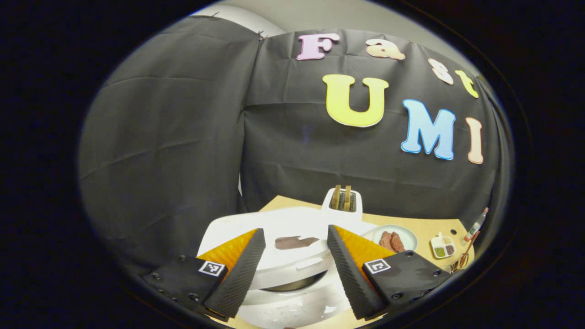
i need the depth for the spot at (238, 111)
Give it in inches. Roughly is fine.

Approximately 34 in.

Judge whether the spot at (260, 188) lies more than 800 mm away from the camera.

Yep.

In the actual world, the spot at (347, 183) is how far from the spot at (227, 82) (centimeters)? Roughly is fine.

Somewhere around 101 cm.

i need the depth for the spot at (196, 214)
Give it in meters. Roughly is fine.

I'd say 0.72 m.

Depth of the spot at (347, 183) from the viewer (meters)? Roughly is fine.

Somewhere near 0.73 m.

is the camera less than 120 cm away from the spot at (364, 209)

Yep.

